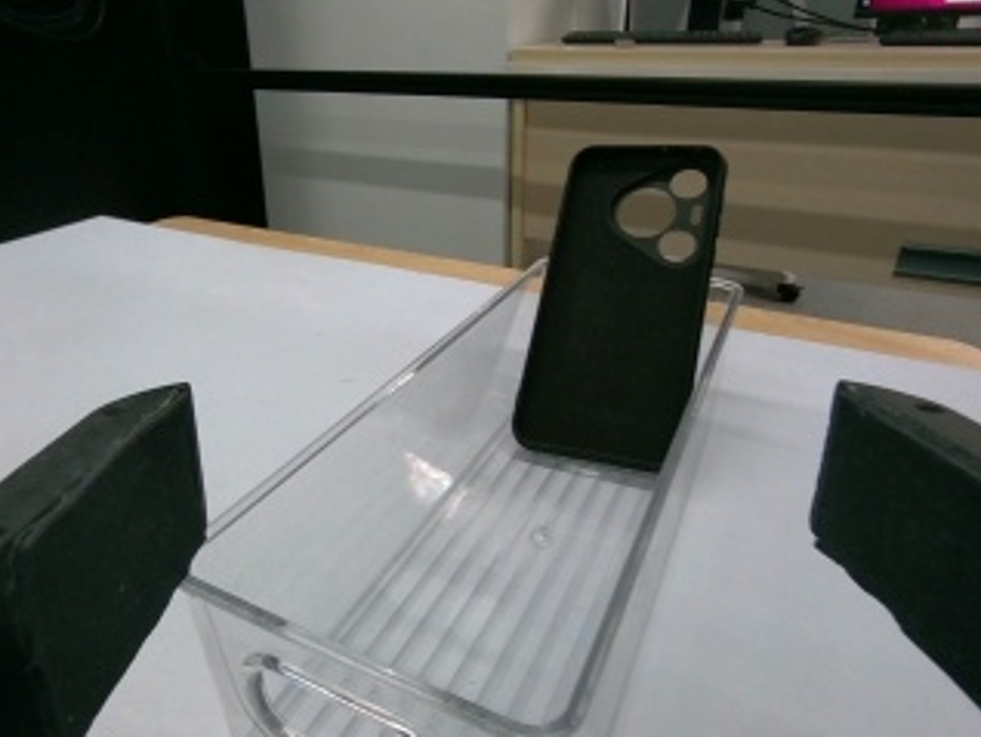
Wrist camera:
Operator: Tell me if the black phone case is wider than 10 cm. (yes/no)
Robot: no
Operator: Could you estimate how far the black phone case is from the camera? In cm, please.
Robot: The range from the camera to the black phone case is 32 cm.
